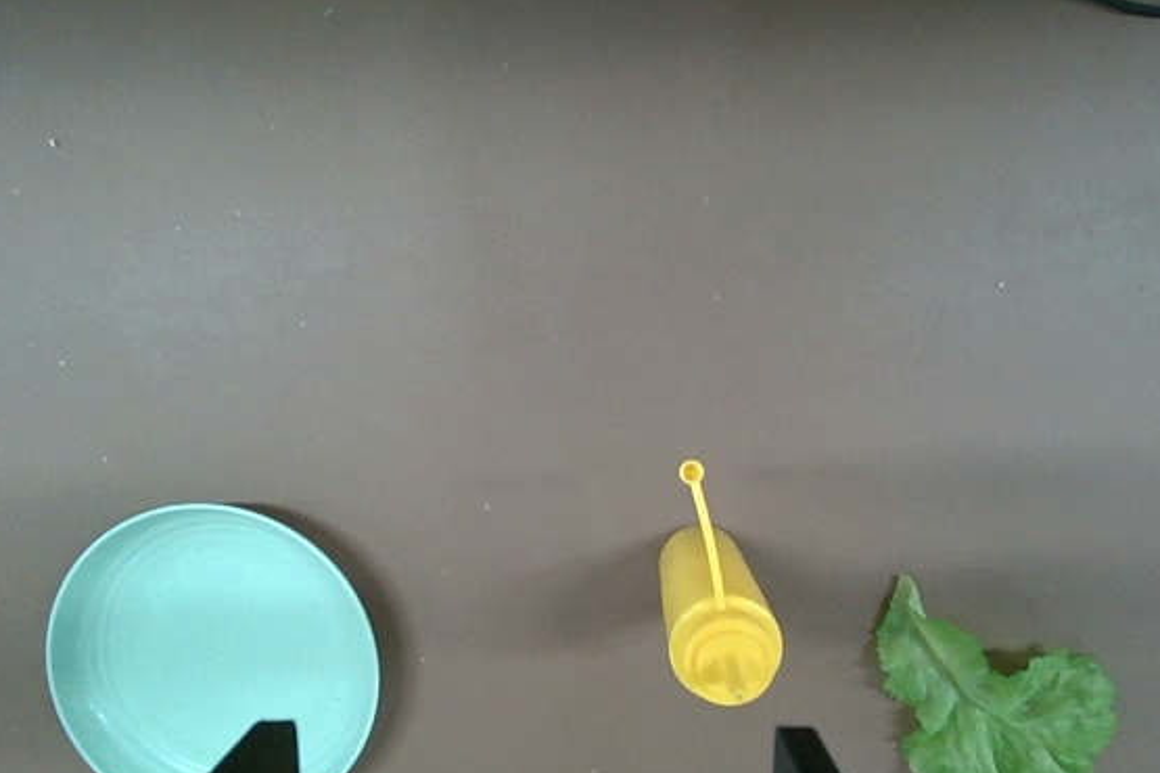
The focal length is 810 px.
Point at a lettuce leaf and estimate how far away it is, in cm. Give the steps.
Pixel: (1000, 709)
Endpoints: (883, 674), (1094, 765)
Span in pixels = √((1094 − 883)² + (765 − 674)²) = 230 px
Physical span ≈ 13.2 cm
Distance from the camera = focal length × physical span / span in pixels = 810 × 13.2 / 230 = 46.5 cm
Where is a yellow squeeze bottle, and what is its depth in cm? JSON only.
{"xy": [717, 619], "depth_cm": 33.1}
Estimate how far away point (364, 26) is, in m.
0.45
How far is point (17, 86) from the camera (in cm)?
45.8
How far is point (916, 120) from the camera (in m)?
0.44
